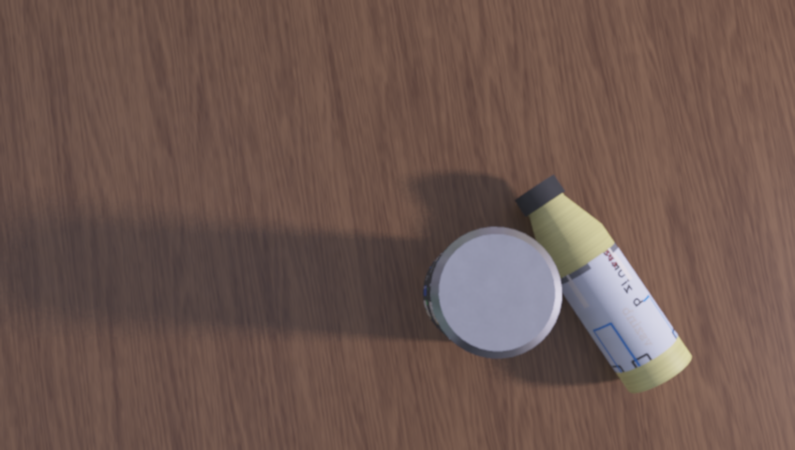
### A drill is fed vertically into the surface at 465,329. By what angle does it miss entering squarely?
0°.

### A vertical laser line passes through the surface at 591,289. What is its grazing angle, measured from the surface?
61°.

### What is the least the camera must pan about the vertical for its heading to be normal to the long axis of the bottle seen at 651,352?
57°.

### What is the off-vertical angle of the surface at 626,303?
85°.

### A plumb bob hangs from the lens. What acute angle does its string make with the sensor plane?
84°.

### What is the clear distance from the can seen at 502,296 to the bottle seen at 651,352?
1.4 cm.

